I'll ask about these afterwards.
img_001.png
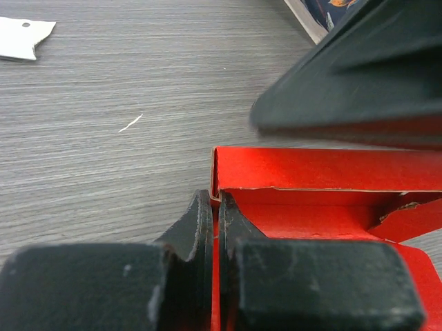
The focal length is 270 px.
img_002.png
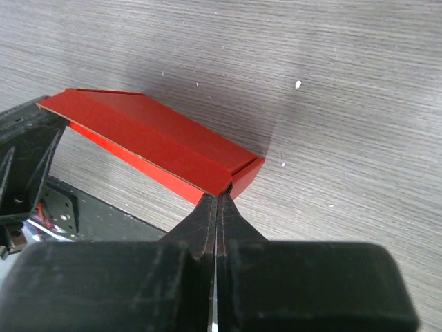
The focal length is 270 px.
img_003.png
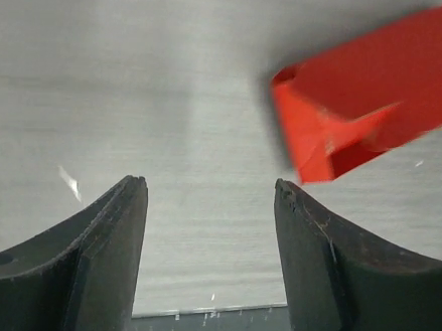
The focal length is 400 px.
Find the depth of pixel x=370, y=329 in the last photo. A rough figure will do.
It's 0.06m away.
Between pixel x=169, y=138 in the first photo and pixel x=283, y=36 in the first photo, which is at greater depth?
I'd go with pixel x=283, y=36 in the first photo.
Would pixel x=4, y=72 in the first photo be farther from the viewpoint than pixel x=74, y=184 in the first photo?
Yes
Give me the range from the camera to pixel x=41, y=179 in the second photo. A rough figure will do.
0.19m.
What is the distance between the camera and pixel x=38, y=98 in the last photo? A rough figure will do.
Approximately 0.22m.
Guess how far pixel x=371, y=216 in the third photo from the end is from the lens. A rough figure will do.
It's 0.18m away.
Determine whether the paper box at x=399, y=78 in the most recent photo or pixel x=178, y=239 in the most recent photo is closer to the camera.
It looks like the paper box at x=399, y=78 in the most recent photo is nearer.
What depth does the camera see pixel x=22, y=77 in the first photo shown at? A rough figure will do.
It's roughly 0.23m from the lens.
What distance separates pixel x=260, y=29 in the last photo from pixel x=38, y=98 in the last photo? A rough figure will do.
~0.14m
